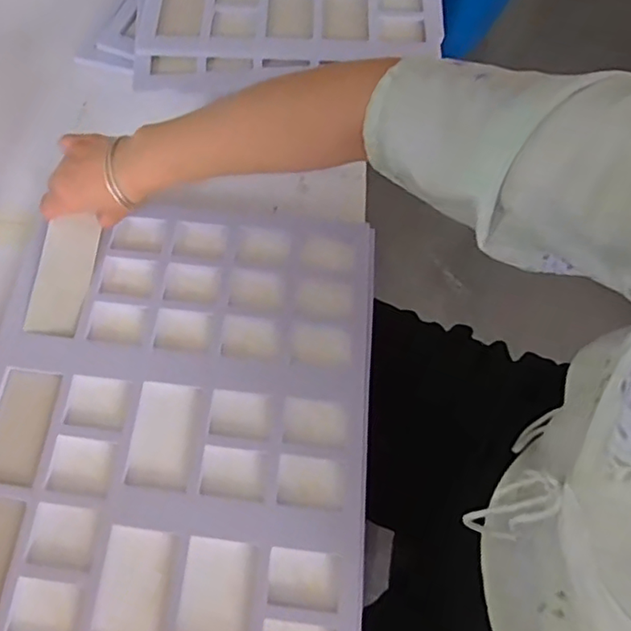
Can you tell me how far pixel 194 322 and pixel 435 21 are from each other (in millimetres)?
459

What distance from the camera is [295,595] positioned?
46.2 centimetres

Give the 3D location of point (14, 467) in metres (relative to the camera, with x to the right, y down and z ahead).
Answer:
(-0.261, 0.130, 0.478)

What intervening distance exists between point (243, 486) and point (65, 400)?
0.179 meters

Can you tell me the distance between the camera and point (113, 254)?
566 millimetres

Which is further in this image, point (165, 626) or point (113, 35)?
point (113, 35)

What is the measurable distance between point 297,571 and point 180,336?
0.226 meters

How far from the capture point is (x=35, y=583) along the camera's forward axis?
448 mm

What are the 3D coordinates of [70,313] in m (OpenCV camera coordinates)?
(-0.245, -0.003, 0.547)

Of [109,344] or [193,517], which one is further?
[109,344]

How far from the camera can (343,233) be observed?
1.979 ft

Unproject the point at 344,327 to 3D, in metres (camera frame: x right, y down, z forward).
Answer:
(0.024, 0.010, 0.553)

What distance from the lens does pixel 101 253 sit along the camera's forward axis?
0.566 metres

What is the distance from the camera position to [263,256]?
1.919 ft

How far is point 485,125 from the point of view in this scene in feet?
1.014

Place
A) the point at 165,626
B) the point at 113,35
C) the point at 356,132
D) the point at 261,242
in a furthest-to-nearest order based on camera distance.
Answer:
1. the point at 113,35
2. the point at 261,242
3. the point at 165,626
4. the point at 356,132

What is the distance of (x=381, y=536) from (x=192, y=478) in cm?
25.8

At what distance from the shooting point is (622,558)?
0.972 ft

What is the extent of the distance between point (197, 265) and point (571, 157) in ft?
1.239

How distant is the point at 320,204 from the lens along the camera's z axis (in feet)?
2.003

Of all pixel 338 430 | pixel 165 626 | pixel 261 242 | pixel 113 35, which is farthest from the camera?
pixel 113 35

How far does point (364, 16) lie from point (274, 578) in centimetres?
59.5
